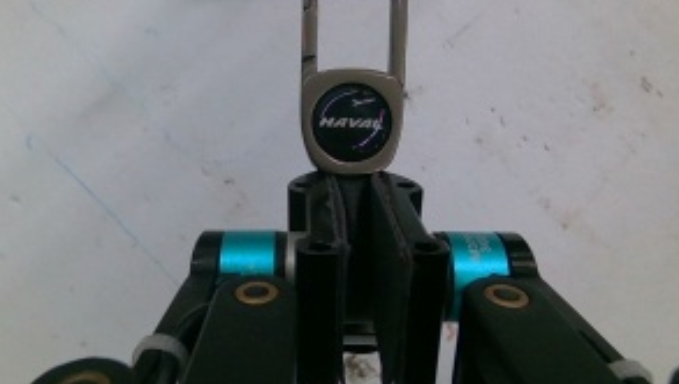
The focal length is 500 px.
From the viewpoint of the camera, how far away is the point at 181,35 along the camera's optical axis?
28.7 cm

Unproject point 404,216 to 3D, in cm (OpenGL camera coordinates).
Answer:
(1.2, -0.4, -9.4)

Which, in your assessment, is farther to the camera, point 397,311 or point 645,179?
point 645,179

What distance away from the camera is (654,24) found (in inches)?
12.58

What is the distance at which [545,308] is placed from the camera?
0.238 ft

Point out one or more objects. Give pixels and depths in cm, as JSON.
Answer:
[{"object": "keychain", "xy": [355, 86], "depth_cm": 11.6}]

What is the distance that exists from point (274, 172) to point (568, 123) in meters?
0.177

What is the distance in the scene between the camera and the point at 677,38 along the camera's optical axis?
320 millimetres

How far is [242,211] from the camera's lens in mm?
282

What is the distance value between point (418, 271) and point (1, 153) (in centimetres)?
28.0

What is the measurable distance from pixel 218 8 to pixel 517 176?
0.201 metres

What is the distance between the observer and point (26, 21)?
0.277 meters

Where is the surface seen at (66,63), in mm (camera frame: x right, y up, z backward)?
(-158, 74, -278)

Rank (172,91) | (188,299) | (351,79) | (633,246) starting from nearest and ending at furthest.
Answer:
(188,299) → (351,79) → (172,91) → (633,246)

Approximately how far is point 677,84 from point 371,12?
190 millimetres

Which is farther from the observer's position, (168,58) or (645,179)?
(645,179)

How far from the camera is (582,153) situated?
0.308m

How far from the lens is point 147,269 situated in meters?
0.274
